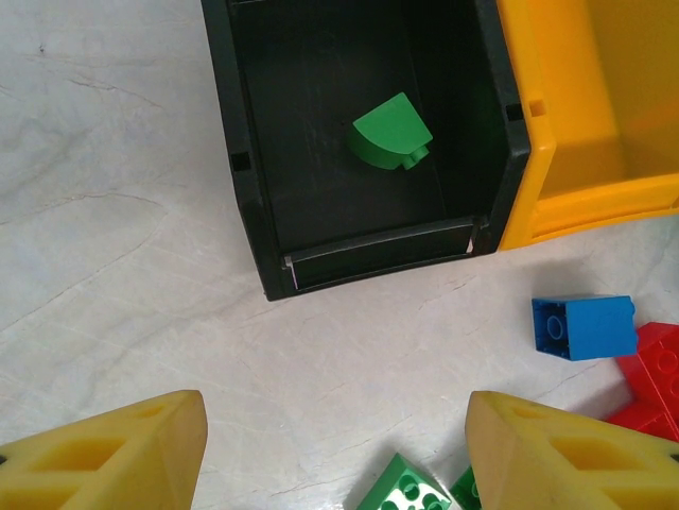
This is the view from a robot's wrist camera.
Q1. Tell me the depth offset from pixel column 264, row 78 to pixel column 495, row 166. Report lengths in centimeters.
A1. approx. -5.4 cm

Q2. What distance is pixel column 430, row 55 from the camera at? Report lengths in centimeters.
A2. approx. 22.1 cm

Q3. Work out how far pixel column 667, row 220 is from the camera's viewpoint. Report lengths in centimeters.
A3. approx. 26.2 cm

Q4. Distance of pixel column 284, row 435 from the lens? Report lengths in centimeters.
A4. approx. 22.9 cm

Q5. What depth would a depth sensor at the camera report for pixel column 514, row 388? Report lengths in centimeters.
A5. approx. 24.5 cm

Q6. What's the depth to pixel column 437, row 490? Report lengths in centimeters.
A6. approx. 22.0 cm

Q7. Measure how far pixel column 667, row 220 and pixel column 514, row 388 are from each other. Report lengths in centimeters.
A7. approx. 14.7 cm

